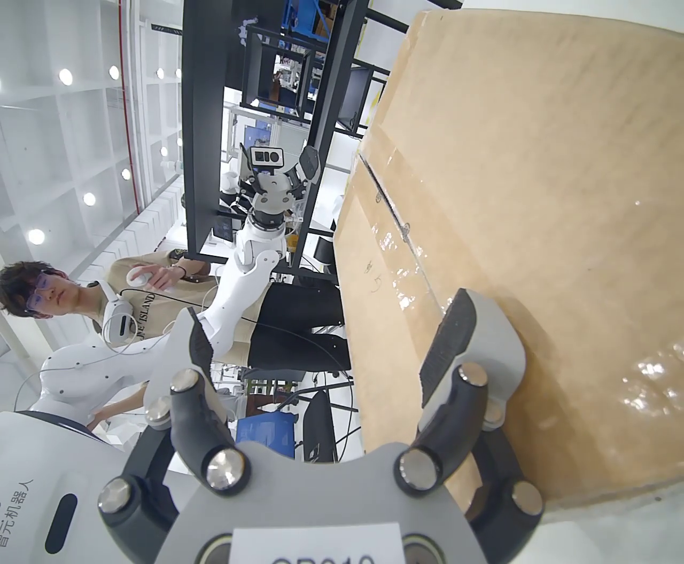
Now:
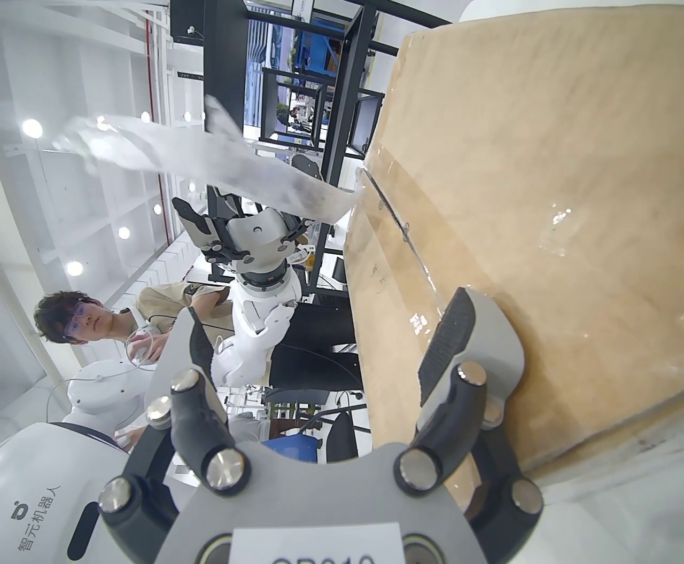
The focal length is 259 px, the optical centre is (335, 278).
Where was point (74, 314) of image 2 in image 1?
[36, 287]
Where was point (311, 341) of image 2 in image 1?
[291, 321]
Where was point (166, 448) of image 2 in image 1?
on the gripper
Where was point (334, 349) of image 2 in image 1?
[314, 330]
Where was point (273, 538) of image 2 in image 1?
on the gripper
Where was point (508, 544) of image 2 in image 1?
on the gripper
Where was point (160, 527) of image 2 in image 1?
on the gripper
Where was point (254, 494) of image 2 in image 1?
on the gripper
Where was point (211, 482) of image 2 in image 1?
on the gripper
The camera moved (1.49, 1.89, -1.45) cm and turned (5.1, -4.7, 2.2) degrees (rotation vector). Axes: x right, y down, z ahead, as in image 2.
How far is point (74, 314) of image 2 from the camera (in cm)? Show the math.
In image 1: (36, 287)
Lens distortion: too large to triangulate
Estimated depth ≈ 85.6 cm
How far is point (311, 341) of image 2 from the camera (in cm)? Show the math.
In image 1: (291, 321)
Lens distortion: small
With the camera's turn undone = (291, 321) rotated by (-5.1, 4.7, -2.2) degrees = (314, 346)
Parallax in y = 346 − 341 = 5 px, too small to triangulate
Estimated depth ≈ 97.3 cm
